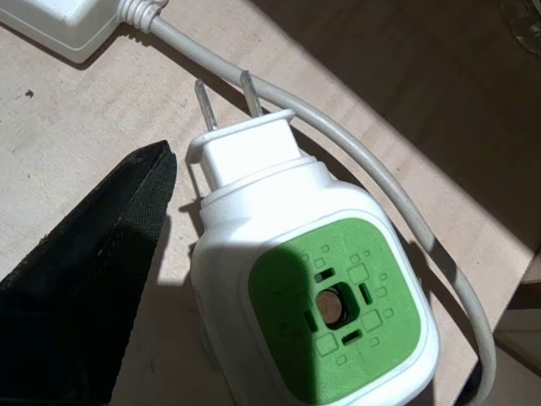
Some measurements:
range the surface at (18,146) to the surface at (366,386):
14.9 cm
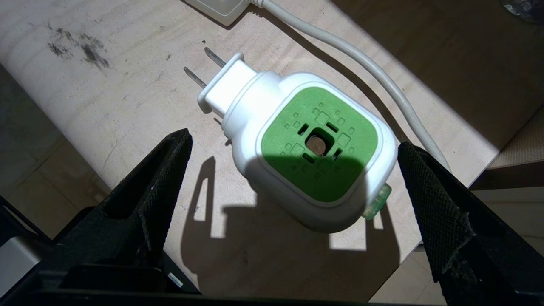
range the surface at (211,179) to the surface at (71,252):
12.0 cm
